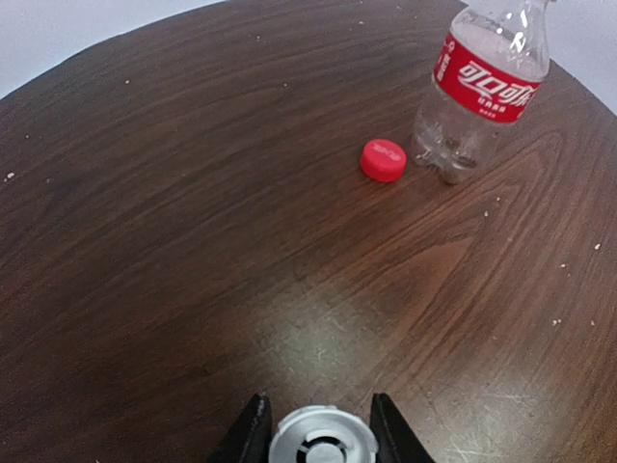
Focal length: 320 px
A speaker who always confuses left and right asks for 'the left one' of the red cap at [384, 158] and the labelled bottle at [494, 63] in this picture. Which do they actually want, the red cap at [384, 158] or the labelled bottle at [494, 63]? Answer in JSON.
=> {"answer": "the labelled bottle"}
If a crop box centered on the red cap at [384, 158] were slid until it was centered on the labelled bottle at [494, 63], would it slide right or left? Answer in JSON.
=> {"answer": "right"}
